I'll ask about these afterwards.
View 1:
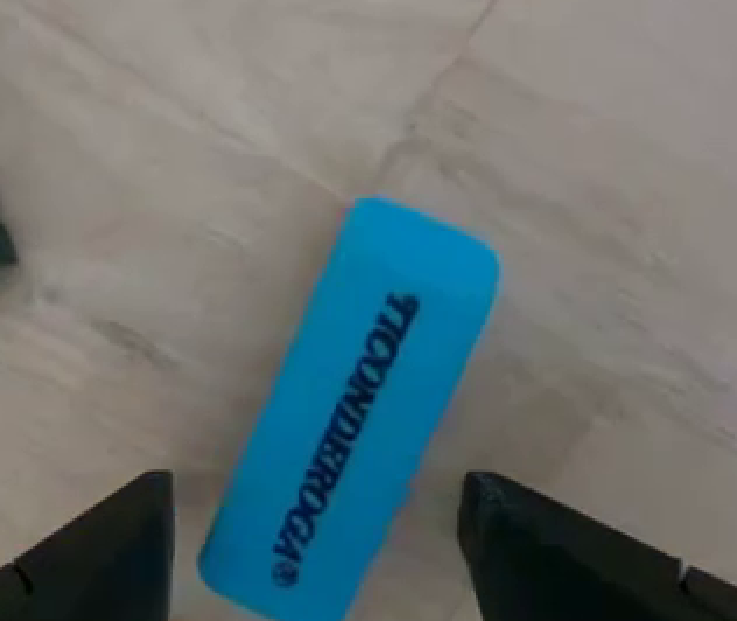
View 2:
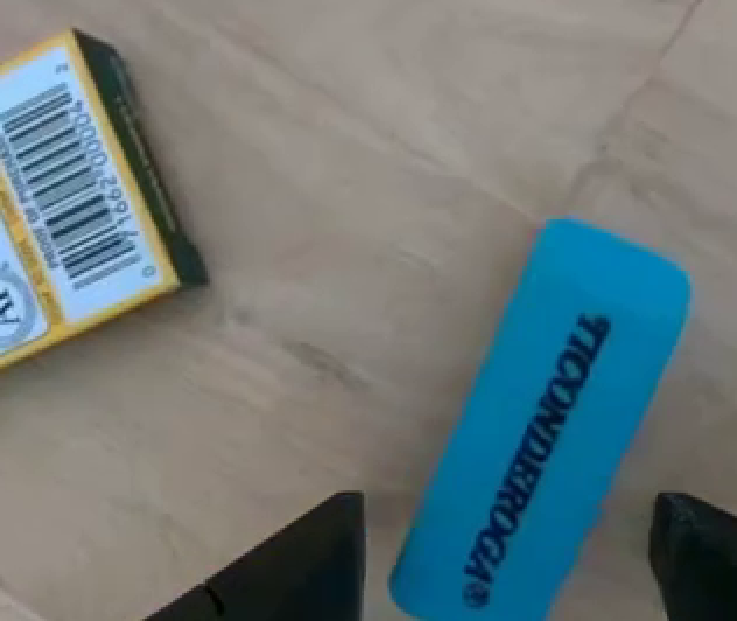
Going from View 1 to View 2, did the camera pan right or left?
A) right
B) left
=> B)
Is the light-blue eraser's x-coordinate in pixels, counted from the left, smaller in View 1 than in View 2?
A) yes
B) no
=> A)
